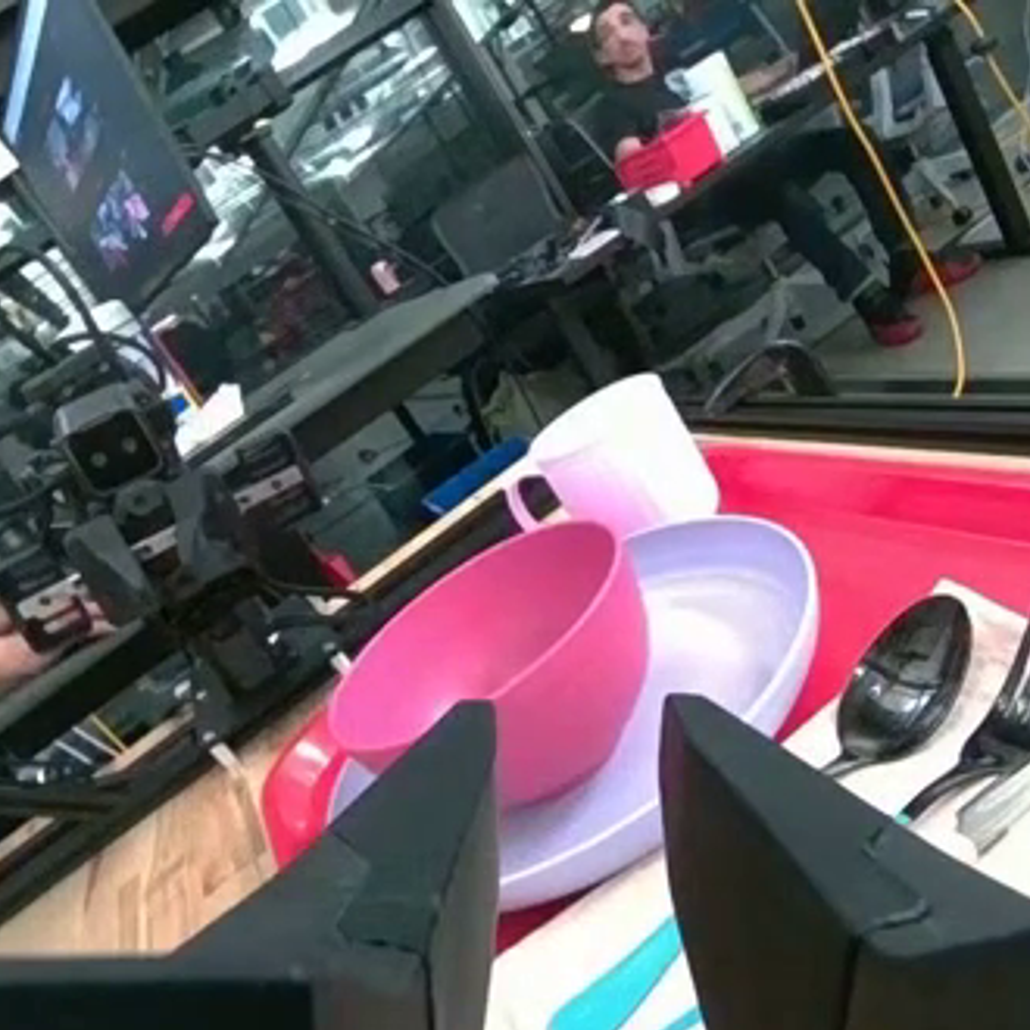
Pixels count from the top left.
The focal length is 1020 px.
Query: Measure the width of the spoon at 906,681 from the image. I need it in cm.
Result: Approximately 3.4cm.
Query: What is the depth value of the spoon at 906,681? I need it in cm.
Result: Approximately 35.0cm.
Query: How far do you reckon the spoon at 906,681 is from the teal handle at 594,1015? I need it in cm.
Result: Approximately 15.4cm.
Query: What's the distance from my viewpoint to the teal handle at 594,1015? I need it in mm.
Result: Approximately 317mm.
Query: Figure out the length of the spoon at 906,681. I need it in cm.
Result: Approximately 6.8cm.
